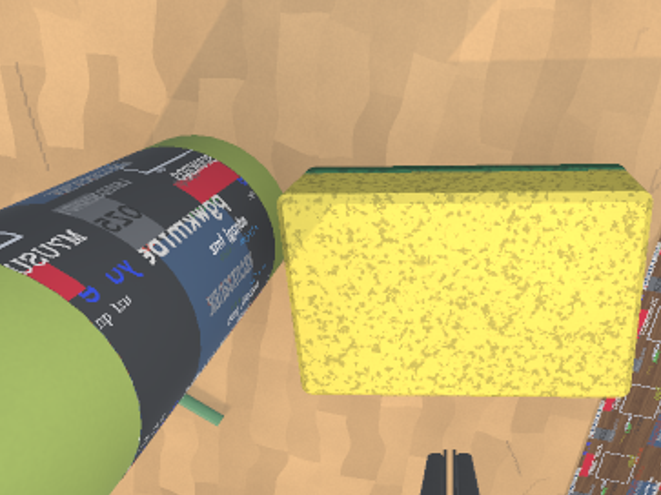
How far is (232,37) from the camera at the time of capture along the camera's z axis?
15.8cm

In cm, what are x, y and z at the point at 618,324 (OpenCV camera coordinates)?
(7.1, 1.9, 13.3)

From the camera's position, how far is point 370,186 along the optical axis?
0.467ft

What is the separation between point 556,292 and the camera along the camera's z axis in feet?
0.44

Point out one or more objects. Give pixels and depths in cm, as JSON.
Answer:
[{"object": "sponge", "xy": [467, 279], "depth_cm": 13.8}]

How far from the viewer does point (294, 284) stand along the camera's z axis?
149mm

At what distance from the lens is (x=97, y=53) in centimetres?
16.8

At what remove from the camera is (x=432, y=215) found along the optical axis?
13.3 cm

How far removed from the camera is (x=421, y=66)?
0.487ft

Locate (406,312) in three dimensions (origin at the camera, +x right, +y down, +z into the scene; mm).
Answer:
(20, 16, 145)

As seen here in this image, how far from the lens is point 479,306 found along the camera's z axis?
0.14 m
